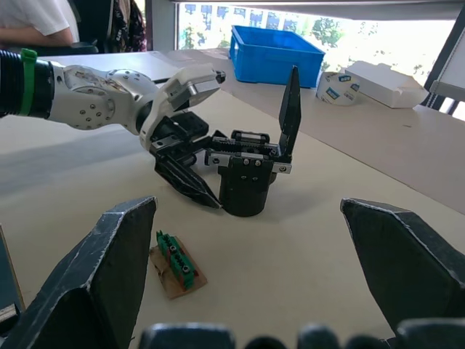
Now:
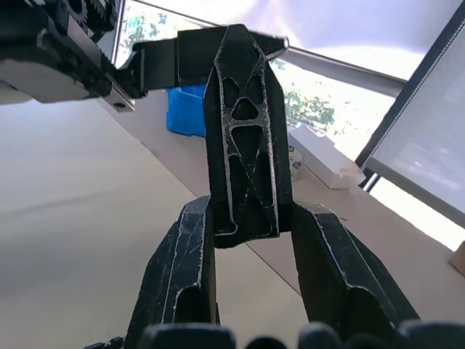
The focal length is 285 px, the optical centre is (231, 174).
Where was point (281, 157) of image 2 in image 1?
moved
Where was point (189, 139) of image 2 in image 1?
[256, 85]
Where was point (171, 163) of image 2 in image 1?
[246, 99]
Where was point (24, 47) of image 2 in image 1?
moved
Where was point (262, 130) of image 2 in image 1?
moved
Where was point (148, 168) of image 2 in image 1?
[230, 101]
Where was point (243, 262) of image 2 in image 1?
[316, 146]
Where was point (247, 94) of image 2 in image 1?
moved
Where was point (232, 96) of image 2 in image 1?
moved
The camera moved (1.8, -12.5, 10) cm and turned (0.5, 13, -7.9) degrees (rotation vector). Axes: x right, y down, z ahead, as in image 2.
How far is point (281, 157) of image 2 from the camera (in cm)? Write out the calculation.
Same point in image 1: it moved, so can't triangulate
Depth by eye ≈ 9.4 cm
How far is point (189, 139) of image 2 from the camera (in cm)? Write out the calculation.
Same point in image 1: (256, 85)
Lens distortion: small
Without the rotation = (256, 85) rotated by (-0.5, -13, 7.9) degrees = (203, 87)
Parallax in y = 87 − 139 = -52 px
Pixels from centre = 87 − 174 = -87 px
Depth = (focal length × move down − pixels from centre × move ahead) / parallax = (285 × (-12.5) − (-87) × 10) / (-52) = (-3562.5 − (-870)) / (-52) = -2692.5 / (-52) = 51.8 cm
